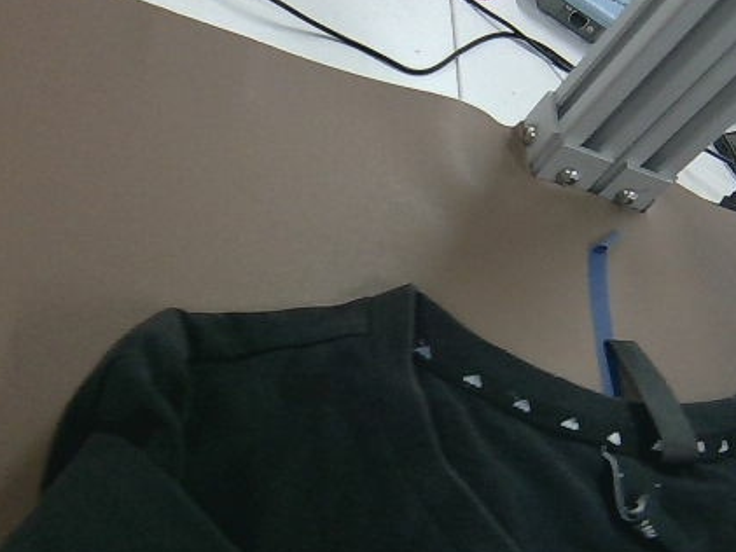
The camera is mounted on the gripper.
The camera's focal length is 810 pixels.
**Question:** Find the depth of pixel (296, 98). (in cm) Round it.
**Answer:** Its depth is about 33 cm.

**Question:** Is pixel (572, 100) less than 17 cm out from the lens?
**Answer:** no

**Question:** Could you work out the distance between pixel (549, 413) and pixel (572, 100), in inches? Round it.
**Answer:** I'd say 5 in.

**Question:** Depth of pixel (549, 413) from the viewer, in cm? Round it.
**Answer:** Maybe 29 cm.

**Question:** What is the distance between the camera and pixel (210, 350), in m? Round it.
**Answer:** Pixel (210, 350) sits about 0.25 m away.

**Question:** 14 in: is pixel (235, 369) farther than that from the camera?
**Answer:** no

